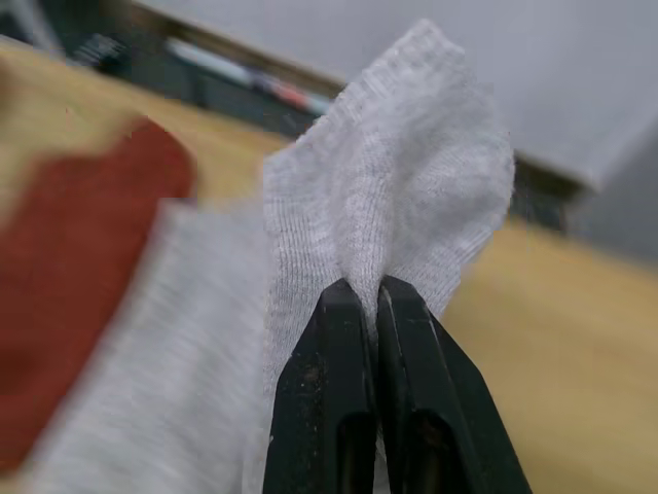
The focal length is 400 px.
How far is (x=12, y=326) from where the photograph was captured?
19.5cm

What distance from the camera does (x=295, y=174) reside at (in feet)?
0.38

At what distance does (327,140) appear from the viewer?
0.367 feet

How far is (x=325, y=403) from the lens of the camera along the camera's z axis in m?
0.06

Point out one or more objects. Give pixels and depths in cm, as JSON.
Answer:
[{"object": "grey sock", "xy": [396, 196], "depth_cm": 10.5}]

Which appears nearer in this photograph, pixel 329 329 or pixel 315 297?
pixel 329 329

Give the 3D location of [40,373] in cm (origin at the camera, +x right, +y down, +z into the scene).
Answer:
(-13.8, 6.2, 18.8)

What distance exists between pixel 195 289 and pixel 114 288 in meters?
0.04

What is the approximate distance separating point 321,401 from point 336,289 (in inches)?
1.13

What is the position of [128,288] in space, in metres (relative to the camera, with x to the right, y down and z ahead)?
(-0.106, 0.024, 0.209)

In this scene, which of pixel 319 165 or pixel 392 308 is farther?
pixel 319 165

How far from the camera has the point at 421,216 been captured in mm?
110

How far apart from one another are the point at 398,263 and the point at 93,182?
0.21m

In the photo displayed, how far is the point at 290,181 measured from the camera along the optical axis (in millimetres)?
117

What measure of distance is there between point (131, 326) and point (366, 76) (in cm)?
16.8

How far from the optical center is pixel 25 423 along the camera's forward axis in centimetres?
18.0

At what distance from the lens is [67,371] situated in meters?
0.19
